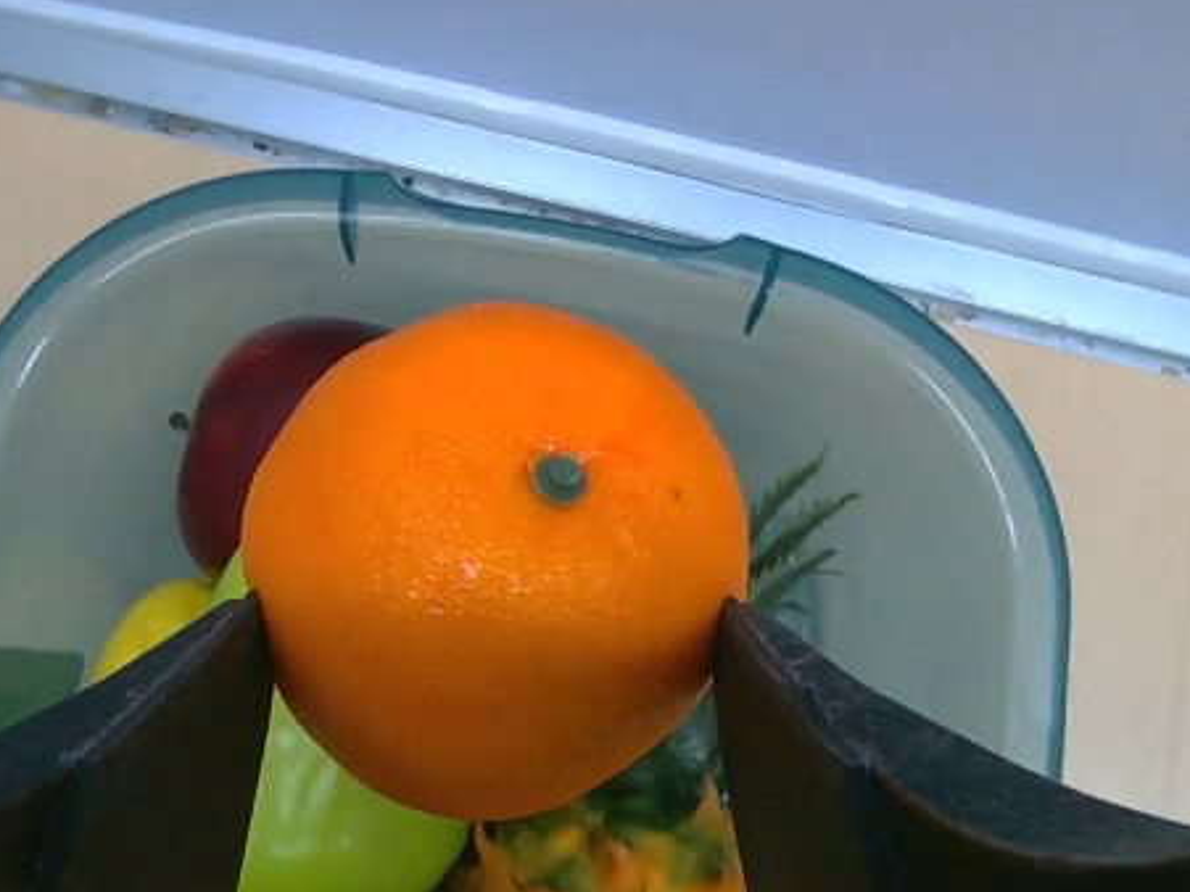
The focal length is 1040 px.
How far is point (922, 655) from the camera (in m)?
0.240
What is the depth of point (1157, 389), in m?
0.319
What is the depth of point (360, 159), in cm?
33.9
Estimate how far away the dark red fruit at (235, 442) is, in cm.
25.6
